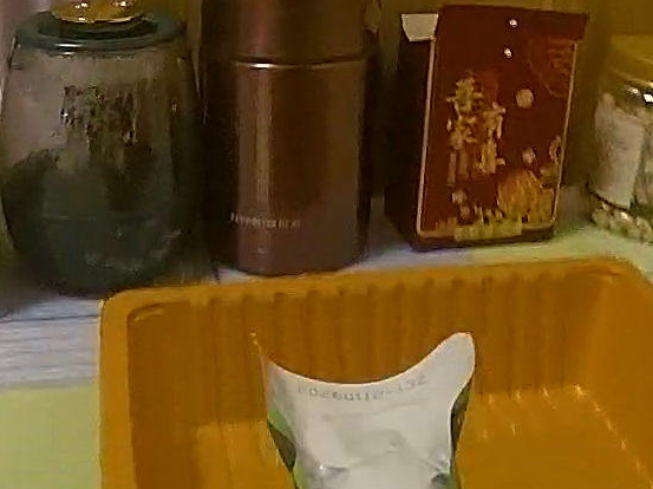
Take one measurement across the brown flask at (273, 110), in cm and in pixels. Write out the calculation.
Physical size ≈ 10.2 cm
Endpoints: (202, 108), (370, 114)
Size in pixels = √((370 - 202)² + (114 - 108)²) = 168 px
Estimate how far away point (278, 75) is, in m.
0.485
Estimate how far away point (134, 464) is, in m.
0.302
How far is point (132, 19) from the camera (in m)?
0.459
